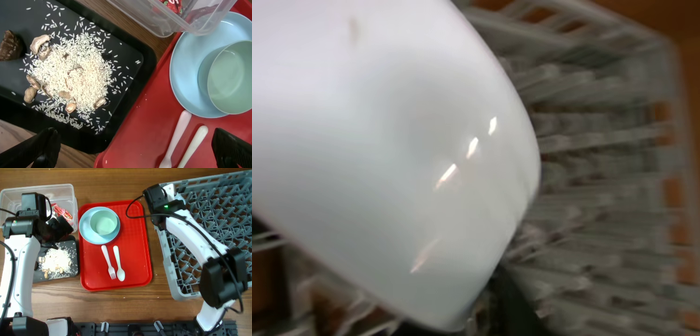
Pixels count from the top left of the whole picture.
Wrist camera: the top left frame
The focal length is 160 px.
How far into the scene is the black tray at (126, 55), counting from the camera? Reply in plain English. Answer: 26.1 centimeters.
What's the depth to the brown chunk at (10, 45)? Reply in plain English. Answer: Its depth is about 20.7 centimeters.
Any idea how far the black tray at (126, 55) is from the brown chunk at (10, 45)? Reply in plain English. Answer: Roughly 15.9 centimeters.
What's the biggest dimension of the brown chunk at (10, 45)? Reply in plain English. Answer: Around 3.6 centimeters long.
